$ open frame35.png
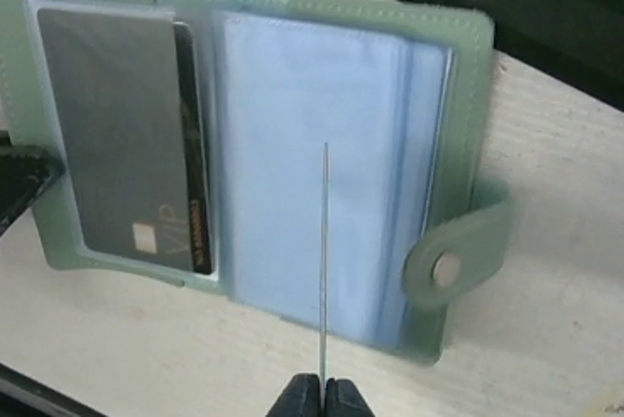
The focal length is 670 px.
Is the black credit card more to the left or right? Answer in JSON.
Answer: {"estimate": "left"}
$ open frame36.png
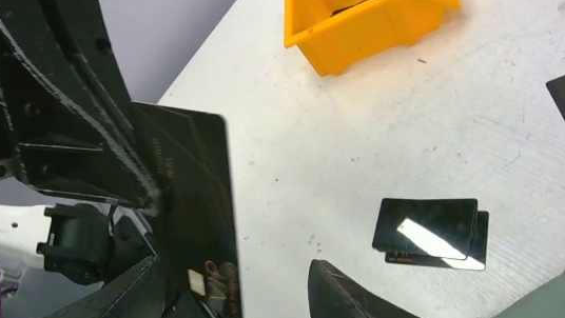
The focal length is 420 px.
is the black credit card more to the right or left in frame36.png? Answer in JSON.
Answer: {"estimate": "right"}
